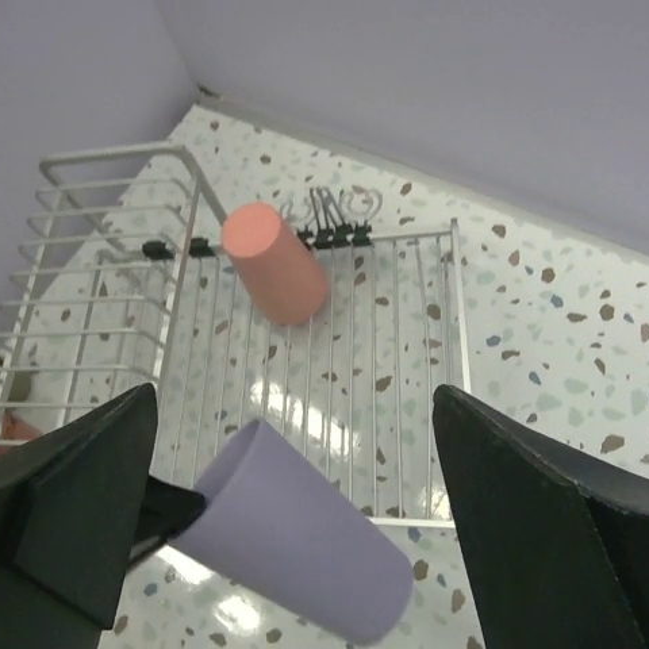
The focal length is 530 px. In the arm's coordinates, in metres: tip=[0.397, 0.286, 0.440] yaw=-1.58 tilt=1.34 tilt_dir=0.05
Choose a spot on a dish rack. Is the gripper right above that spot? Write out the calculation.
Dish rack: pixel (356, 419)
Spot straight below the gripper: (398, 535)
Offset right in the image ≈ -0.036 m
Offset up in the image ≈ 0.119 m
Image right, in the arm's axes = (cos(yaw), sin(yaw)) = (cos(-1.58), sin(-1.58)) = (-0.009, -1.000)
Image up, in the arm's axes = (-sin(yaw), cos(yaw)) = (1.000, -0.009)
Move = offset right * image right + offset up * image up = -0.036 * (-0.009, -1.000) + 0.119 * (1.000, -0.009) = (0.119, 0.035) m
New position = tip + move = (0.397, 0.286) + (0.119, 0.035) = (0.516, 0.321) m
Length of the move = sqrt(0.119^2 + 0.035^2) = 0.124 m
Lined up (within 0.02 m)? 0.124 >= 0.02, so no
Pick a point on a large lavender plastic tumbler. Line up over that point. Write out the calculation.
Large lavender plastic tumbler: pixel (277, 530)
Spot straight below the gripper: (398, 535)
Offset right in the image ≈ -0.044 m
Offset up in the image ≈ -0.021 m
Image right, in the arm's axes = (cos(yaw), sin(yaw)) = (cos(-1.58), sin(-1.58)) = (-0.009, -1.000)
Image up, in the arm's axes = (-sin(yaw), cos(yaw)) = (1.000, -0.009)
Move = offset right * image right + offset up * image up = -0.044 * (-0.009, -1.000) + (-0.021) * (1.000, -0.009) = (-0.021, 0.044) m
New position = tip + move = (0.397, 0.286) + (-0.021, 0.044) = (0.376, 0.330) m
Length of the move = sqrt((-0.021)^2 + 0.044^2) = 0.049 m
Lined up before the move (within 0.02 m)? 0.049 >= 0.02, so no
